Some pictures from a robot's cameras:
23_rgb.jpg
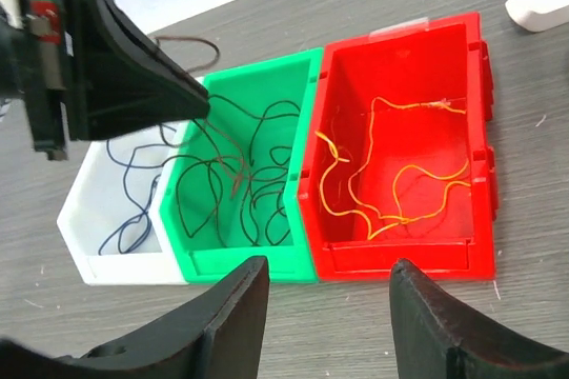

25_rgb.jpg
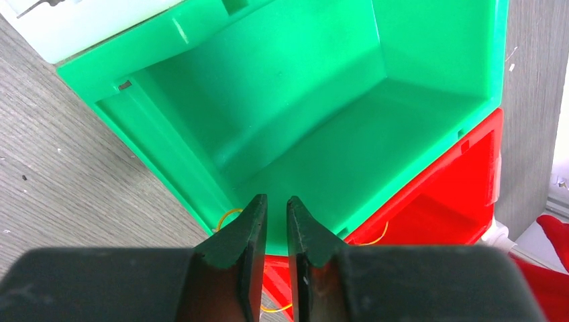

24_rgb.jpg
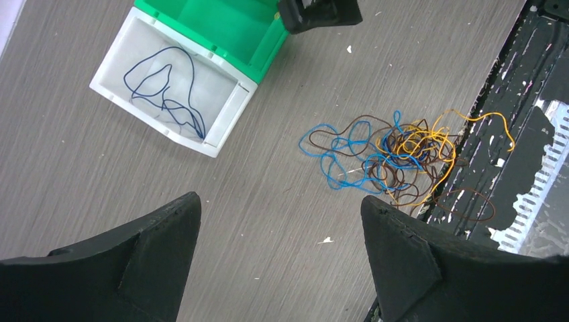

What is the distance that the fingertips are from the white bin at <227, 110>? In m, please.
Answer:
0.270
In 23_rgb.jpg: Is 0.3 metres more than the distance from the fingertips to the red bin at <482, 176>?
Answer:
yep
